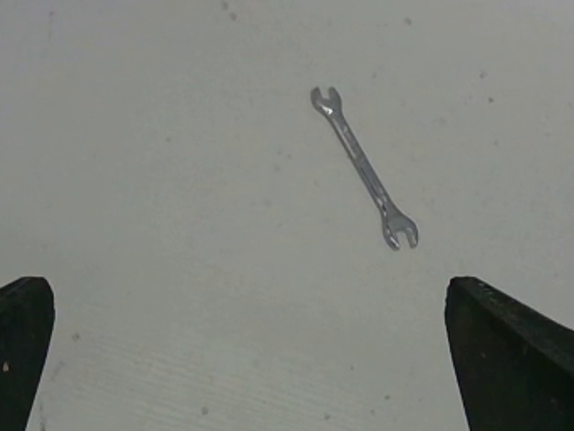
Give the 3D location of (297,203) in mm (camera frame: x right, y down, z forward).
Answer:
(8, -9, 489)

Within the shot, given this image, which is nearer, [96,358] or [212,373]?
[96,358]

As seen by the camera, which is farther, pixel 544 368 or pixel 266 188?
pixel 266 188

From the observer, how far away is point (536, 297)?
0.555 m

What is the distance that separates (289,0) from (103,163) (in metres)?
0.228

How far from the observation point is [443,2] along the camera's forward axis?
2.102ft

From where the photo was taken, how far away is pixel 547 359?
0.315 feet

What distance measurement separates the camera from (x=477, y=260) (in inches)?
21.34

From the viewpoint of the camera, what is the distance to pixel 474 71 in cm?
62.4

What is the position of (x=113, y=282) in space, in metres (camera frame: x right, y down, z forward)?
(-0.110, 0.042, 0.412)

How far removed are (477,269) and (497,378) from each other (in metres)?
0.438

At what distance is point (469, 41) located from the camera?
0.636 m

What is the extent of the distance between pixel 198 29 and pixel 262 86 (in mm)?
66

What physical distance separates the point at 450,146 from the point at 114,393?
1.148 ft

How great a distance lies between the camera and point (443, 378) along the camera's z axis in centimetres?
48.9

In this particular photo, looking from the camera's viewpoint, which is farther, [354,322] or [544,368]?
[354,322]

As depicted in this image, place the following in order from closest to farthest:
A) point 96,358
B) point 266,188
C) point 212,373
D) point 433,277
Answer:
1. point 96,358
2. point 212,373
3. point 266,188
4. point 433,277

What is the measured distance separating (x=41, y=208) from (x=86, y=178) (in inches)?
1.41

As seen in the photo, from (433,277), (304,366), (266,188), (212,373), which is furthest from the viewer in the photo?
(433,277)

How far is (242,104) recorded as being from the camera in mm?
500

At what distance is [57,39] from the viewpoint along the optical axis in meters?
0.455

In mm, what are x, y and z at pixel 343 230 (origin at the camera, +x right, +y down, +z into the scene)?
(42, 11, 497)

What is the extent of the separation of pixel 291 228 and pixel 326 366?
10.1 centimetres
